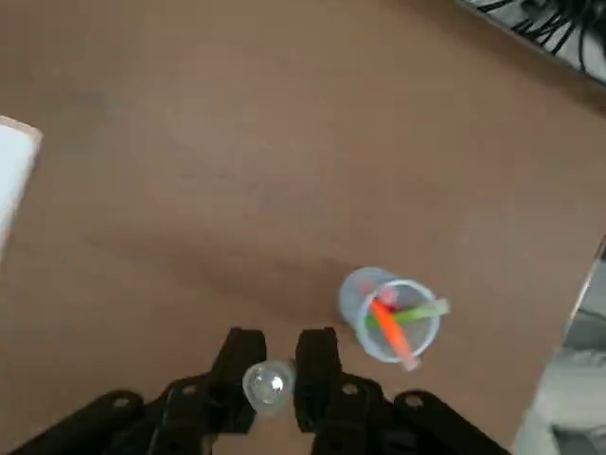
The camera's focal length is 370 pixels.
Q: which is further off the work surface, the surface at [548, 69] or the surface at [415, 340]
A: The surface at [415, 340].
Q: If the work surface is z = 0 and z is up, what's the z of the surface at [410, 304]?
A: 7.5 centimetres.
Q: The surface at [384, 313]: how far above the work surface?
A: 7.8 centimetres.
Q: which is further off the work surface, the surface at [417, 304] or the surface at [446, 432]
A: The surface at [446, 432].
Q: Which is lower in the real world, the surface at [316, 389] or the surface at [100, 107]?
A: The surface at [100, 107].
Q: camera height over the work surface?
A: 44.4 centimetres.
